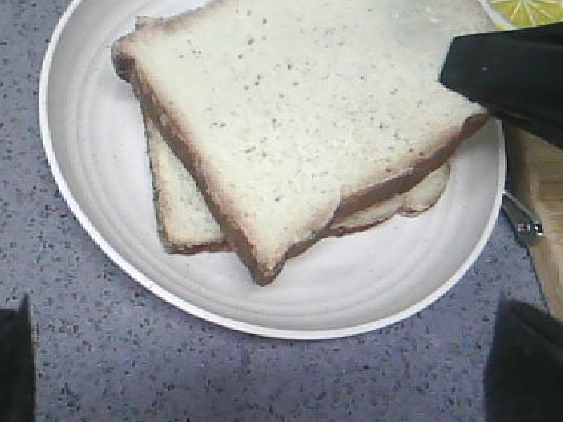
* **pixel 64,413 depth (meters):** 0.26
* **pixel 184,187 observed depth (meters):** 0.29
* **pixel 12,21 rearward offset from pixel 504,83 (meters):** 0.05
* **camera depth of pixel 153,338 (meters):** 0.28
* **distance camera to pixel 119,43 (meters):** 0.28
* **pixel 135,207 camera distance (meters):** 0.29
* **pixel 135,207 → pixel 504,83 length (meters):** 0.15
